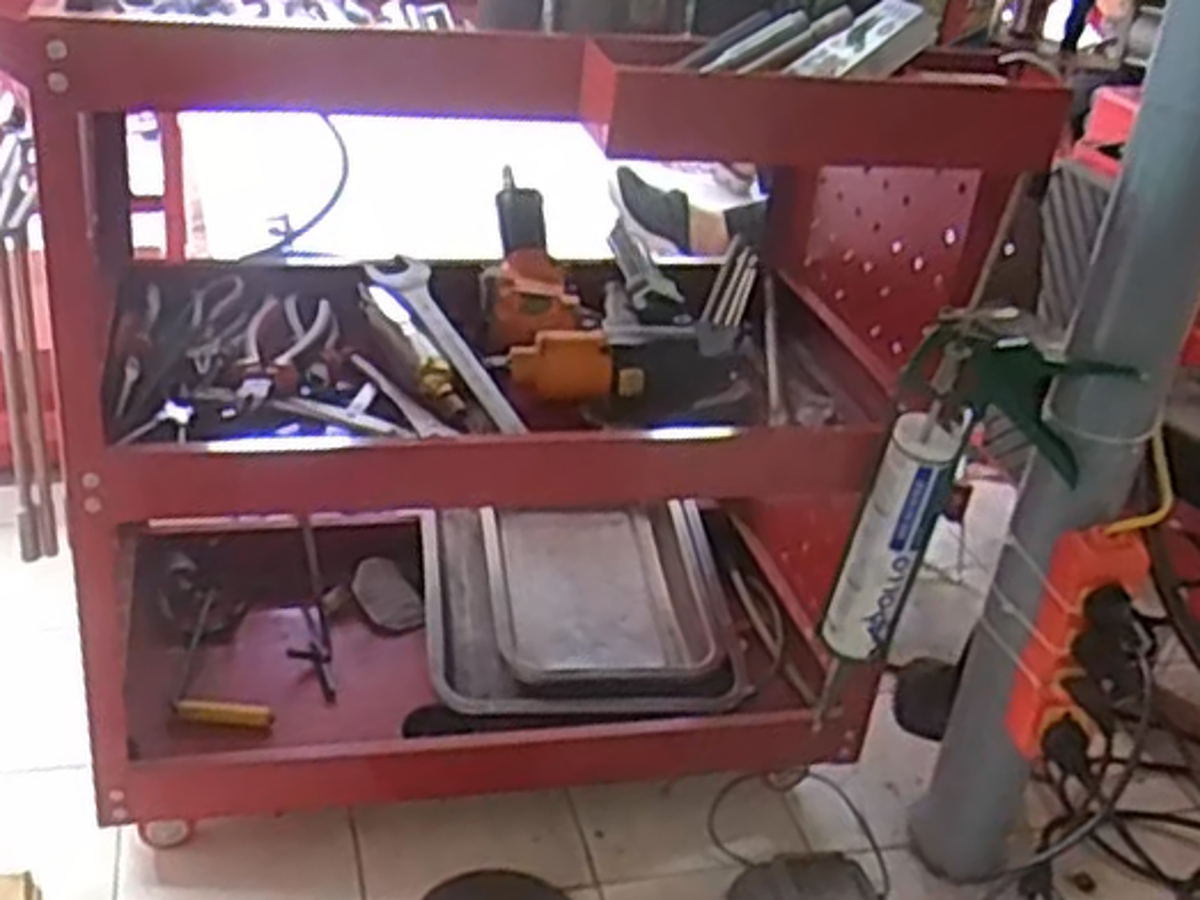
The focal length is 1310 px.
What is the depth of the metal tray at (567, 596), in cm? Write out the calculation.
Edges: (424, 616), (727, 606)
Actual size: about 29.7 cm
Apparent size = sqrt((727 - 424)^2 + (616 - 606)^2) = 303 px
Depth = focal length * actual size / apparent size = 1310 * 29.7 / 303 = 128.4 cm
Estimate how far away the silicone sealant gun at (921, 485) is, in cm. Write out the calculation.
Edges: (1035, 323), (841, 658)
Actual size: about 30.8 cm
Apparent size = sqrt((1035 - 841)^2 + (658 - 323)^2) = 387 px
Depth = focal length * actual size / apparent size = 1310 * 30.8 / 387 = 104.3 cm
